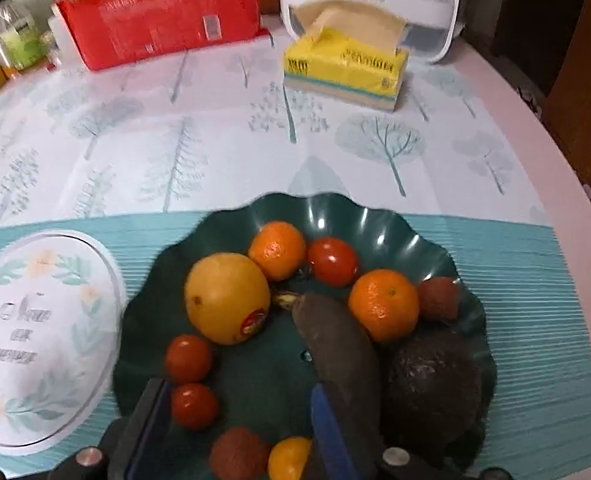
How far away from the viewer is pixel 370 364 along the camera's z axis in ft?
0.583

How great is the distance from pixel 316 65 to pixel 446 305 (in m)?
0.296

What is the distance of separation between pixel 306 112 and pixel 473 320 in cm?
27.4

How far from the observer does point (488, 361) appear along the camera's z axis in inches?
7.69

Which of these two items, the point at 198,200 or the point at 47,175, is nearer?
the point at 198,200

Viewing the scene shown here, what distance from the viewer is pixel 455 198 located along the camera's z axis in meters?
0.313

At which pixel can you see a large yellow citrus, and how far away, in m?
(226, 297), 0.192 m

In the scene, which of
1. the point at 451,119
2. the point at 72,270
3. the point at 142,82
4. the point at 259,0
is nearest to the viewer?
the point at 72,270

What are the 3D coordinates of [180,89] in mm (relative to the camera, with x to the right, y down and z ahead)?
(-138, -197, 414)

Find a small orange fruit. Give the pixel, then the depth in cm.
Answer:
(290, 467), 15.4 cm

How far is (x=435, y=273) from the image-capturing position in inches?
9.41

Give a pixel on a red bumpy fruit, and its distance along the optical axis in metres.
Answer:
(240, 455), 0.158 metres

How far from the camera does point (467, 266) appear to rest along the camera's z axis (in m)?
0.270

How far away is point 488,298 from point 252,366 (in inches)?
7.47

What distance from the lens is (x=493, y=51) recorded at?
95.86 inches

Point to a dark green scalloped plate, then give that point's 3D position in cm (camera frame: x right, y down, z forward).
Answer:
[316,202], at (1.6, -2.8, 26.5)

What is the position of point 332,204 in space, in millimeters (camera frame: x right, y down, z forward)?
(28, -26, 265)

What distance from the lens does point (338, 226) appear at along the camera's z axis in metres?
0.262

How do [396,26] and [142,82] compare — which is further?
[142,82]

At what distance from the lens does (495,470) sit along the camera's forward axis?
0.065m

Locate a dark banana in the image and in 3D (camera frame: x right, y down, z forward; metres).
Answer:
(342,355), at (0.026, 0.060, 0.182)

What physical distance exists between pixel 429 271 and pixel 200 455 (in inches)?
7.54

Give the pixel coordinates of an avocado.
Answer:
(433, 396)
